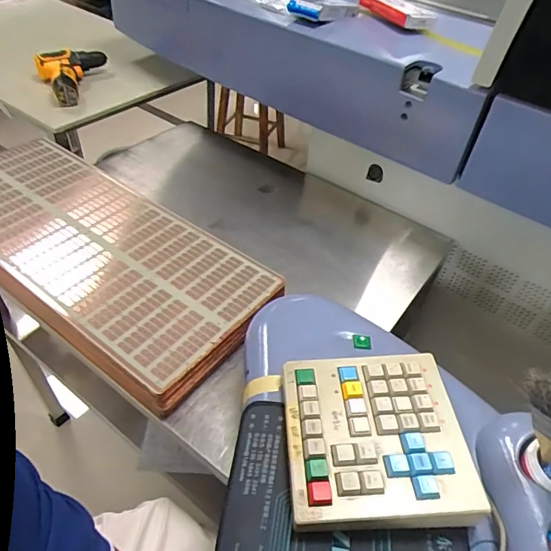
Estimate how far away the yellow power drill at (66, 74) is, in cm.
101.3
